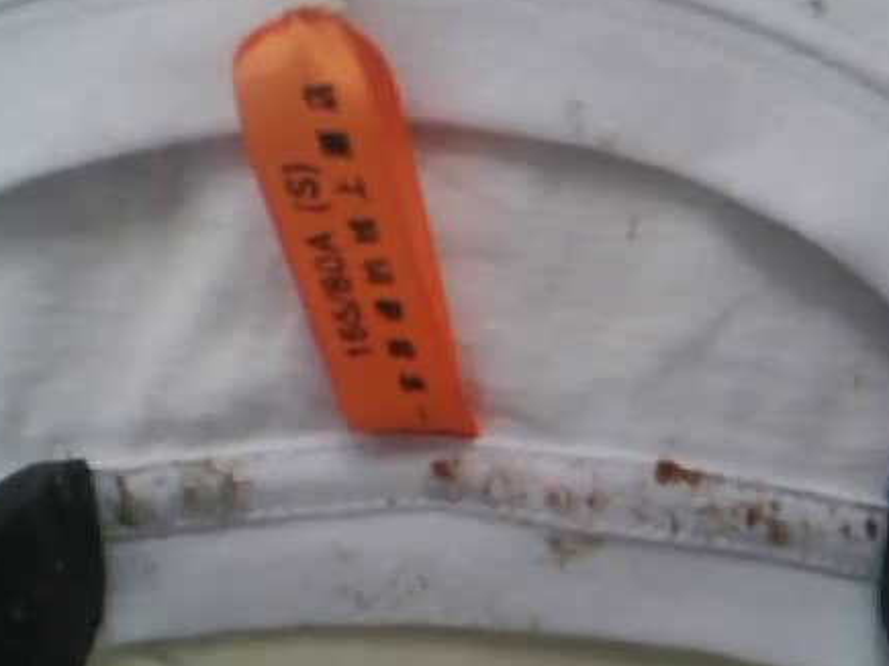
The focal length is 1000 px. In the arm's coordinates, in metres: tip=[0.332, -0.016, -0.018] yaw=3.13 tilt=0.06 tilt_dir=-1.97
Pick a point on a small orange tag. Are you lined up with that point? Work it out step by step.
Small orange tag: pixel (323, 127)
Where the gripper would land: (504, 535)
Error right in the image ~ -0.017 m
Error up in the image ~ 0.052 m
Image right, in the arm's axes = (cos(yaw), sin(yaw)) = (cos(3.13), sin(3.13)) = (-1.000, 0.012)
Image up, in the arm's axes = (-sin(yaw), cos(yaw)) = (-0.012, -1.000)
Move = error right * image right + error up * image up = -0.017 * (-1.000, 0.012) + 0.052 * (-0.012, -1.000) = (0.016, -0.052) m
Target = tip + move = (0.332, -0.016) + (0.016, -0.052) = (0.348, -0.068) m
Length of the move = sqrt(0.016**2 + (-0.052)**2) = 0.054 m
Lined up (within 0.02 m)? 0.054 >= 0.02, so no
